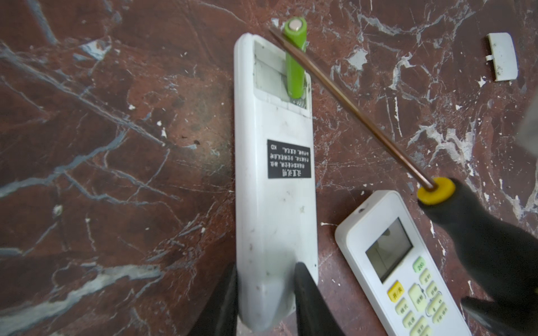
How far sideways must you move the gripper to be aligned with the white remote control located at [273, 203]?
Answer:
4 millimeters right
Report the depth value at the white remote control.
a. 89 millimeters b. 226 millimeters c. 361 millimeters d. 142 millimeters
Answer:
a
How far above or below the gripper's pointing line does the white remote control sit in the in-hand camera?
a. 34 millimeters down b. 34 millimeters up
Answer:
b
